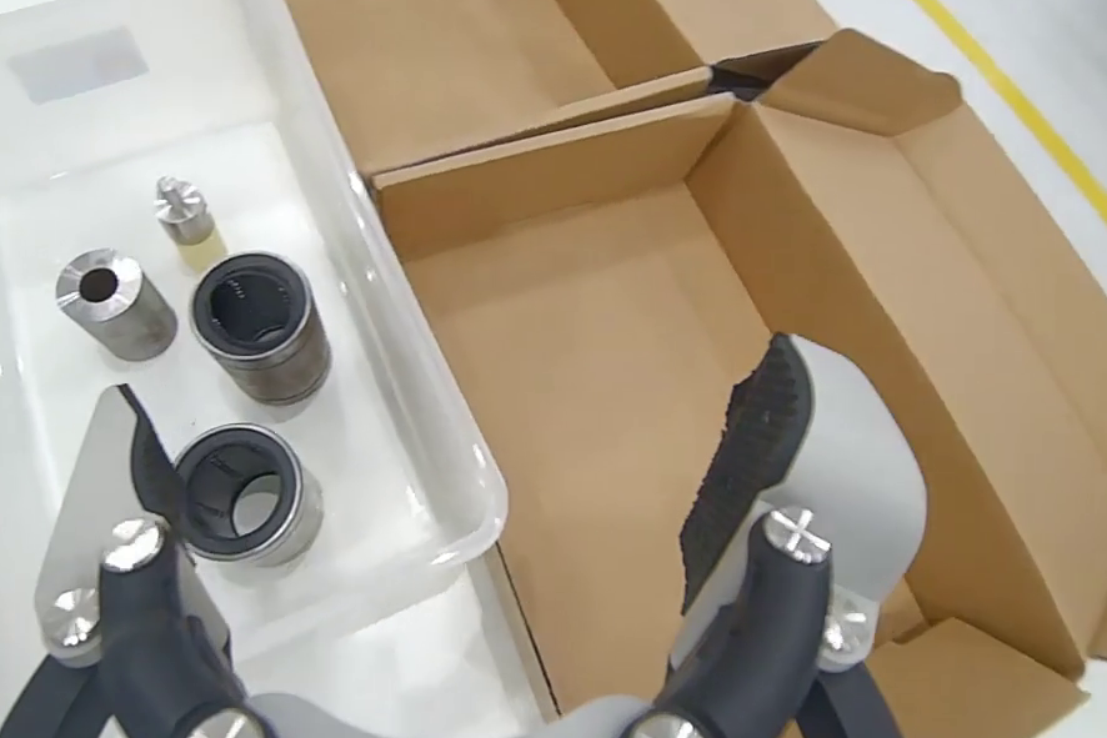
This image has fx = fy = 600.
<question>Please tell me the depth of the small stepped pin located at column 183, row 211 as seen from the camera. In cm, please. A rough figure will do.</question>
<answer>The camera is 29 centimeters from the small stepped pin located at column 183, row 211.</answer>
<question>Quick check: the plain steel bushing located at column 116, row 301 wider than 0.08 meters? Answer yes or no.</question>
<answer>No.</answer>
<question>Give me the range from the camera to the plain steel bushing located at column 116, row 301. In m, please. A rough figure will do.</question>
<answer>Estimated at 0.26 meters.</answer>
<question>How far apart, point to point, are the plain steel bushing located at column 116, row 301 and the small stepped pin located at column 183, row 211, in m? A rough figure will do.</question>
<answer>I get 0.05 meters.</answer>
